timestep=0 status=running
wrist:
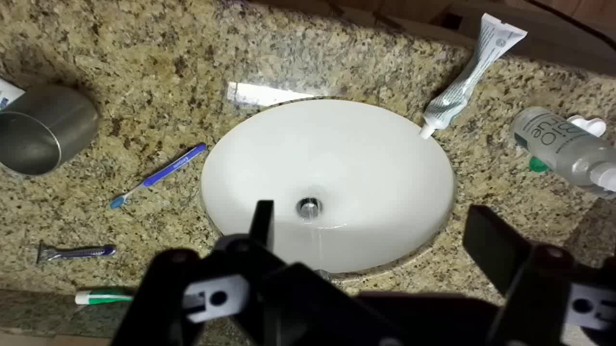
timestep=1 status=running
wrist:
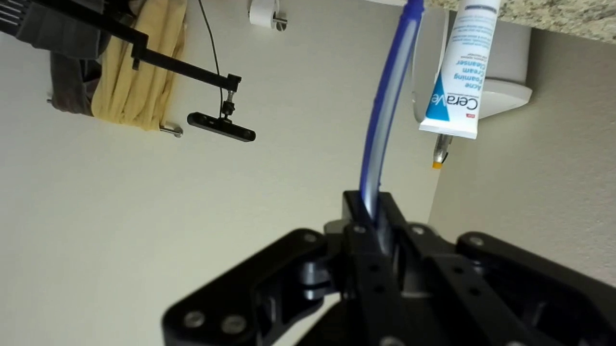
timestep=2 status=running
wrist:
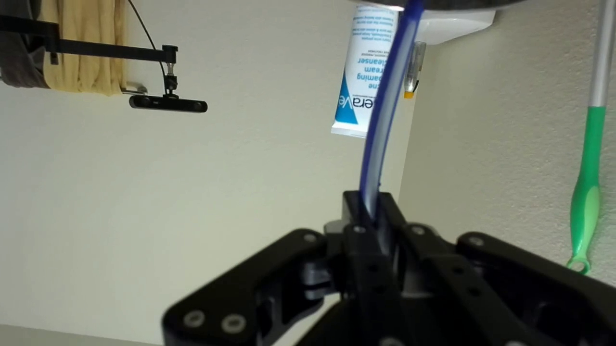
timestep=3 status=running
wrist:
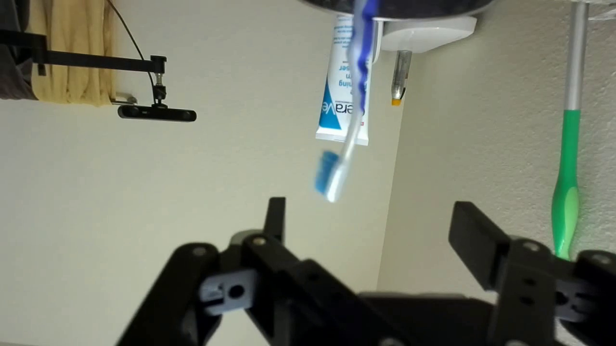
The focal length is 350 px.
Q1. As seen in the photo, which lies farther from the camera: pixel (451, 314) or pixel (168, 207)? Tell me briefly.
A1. Farther: pixel (168, 207)

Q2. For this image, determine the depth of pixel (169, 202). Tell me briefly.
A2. About 67.6 inches from the camera.

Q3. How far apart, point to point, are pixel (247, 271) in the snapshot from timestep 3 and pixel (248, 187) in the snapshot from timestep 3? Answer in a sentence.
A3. I get 62.8 inches.

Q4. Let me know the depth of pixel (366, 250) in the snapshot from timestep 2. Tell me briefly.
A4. Maybe 4.4 inches.

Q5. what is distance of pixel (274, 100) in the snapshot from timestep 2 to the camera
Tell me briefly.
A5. Approximately 63.5 inches.

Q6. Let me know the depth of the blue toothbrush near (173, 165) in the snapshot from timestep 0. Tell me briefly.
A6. Approximately 20.1 inches.

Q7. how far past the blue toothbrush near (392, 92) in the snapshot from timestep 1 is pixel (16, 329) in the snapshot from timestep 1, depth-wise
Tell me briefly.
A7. Just about 63.6 inches.

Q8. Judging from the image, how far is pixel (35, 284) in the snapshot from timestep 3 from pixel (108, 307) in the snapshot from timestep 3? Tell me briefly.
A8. Best guess: 15.4 inches.

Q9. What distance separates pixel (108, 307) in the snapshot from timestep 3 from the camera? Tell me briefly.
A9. 71.8 inches from the camera.

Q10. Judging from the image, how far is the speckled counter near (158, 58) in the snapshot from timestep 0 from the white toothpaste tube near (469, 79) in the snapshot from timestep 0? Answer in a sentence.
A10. It comes to 15.5 inches.

